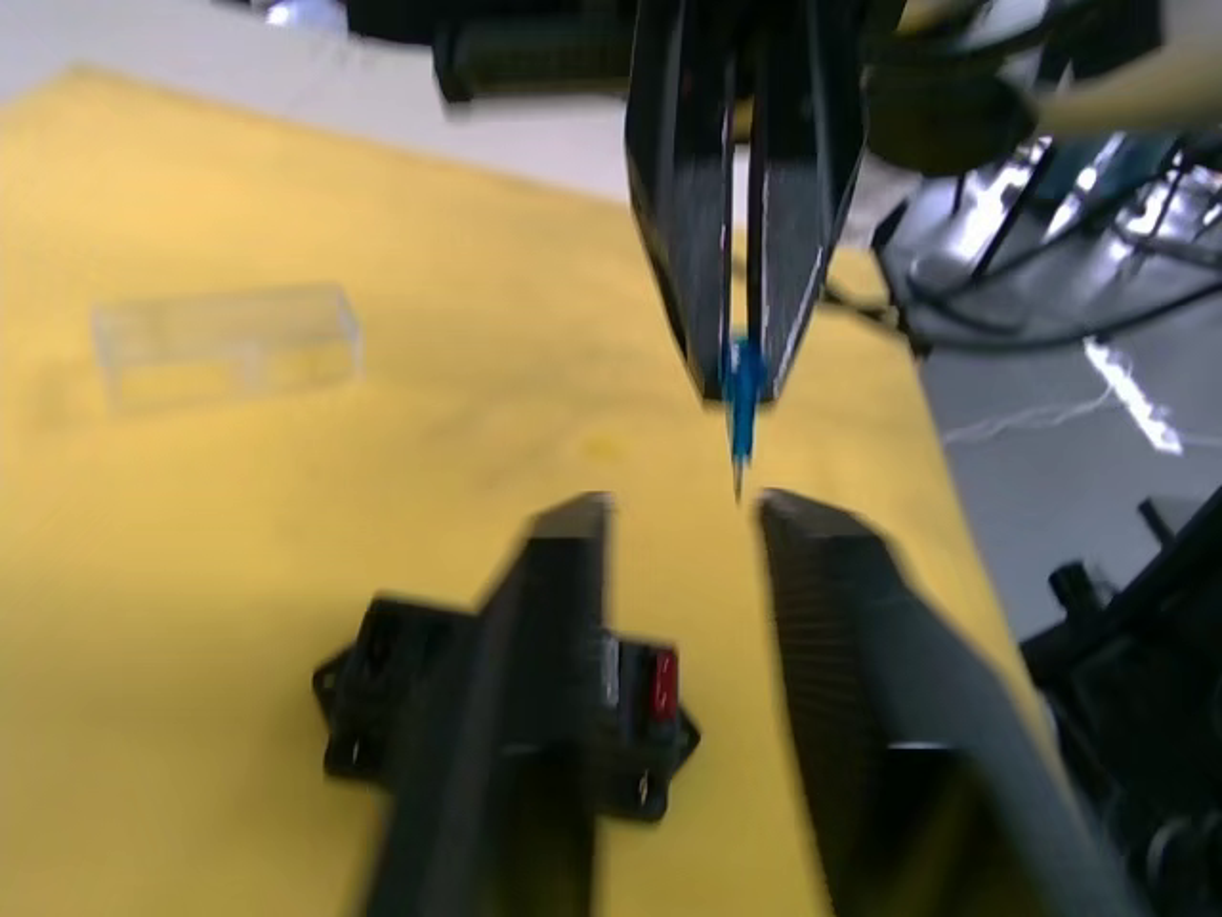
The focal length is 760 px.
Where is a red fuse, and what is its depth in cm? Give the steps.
Position in the image: (663, 702)
Opposite edges: (663, 652), (663, 721)
Span in the image = 721 − 652 = 69 px
True span ≈ 1.8 cm
Depth = focal length × true span ÷ span in the image = 760 × 1.8 ÷ 69 = 19.8 cm
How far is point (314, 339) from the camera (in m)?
0.31
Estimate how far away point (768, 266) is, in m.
0.10
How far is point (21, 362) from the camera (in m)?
0.27
